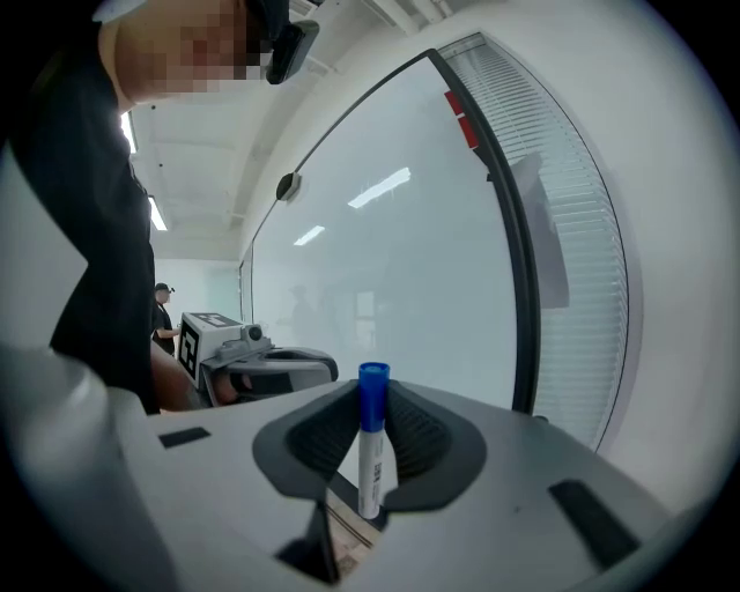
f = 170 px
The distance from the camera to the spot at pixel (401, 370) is 9in.
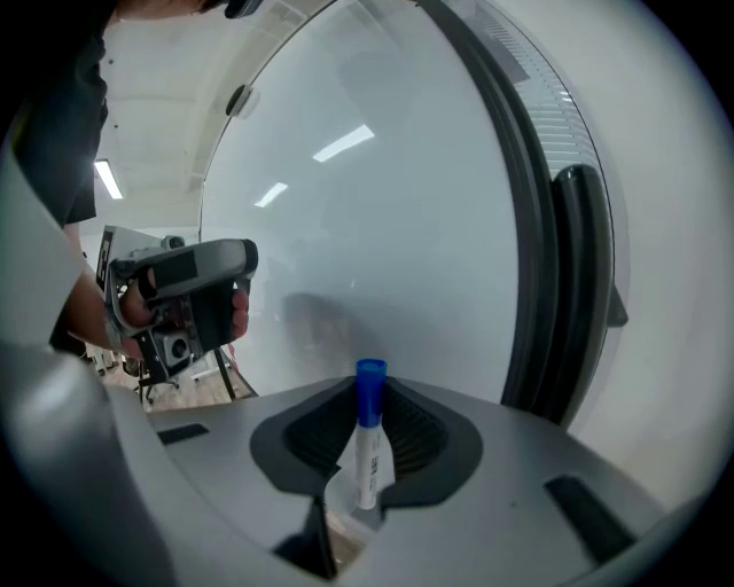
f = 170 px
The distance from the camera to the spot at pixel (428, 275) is 4in.
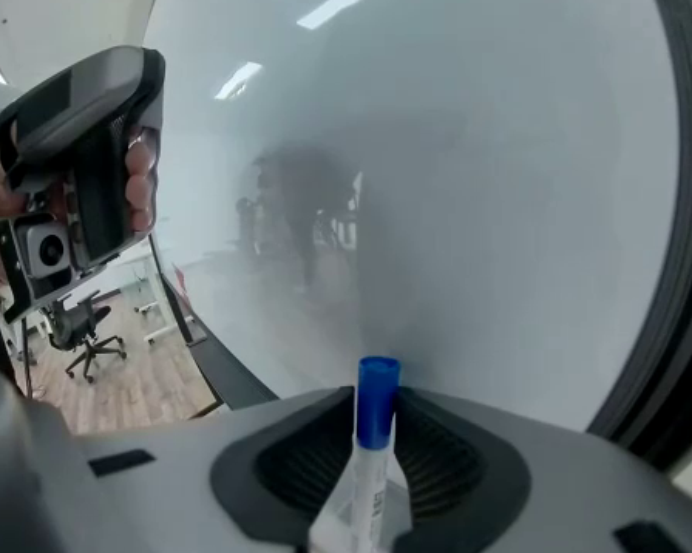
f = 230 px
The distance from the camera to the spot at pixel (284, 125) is 5in.
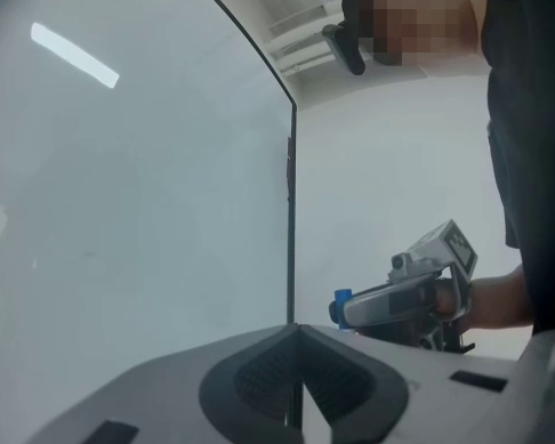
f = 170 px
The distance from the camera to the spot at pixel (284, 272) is 11in.
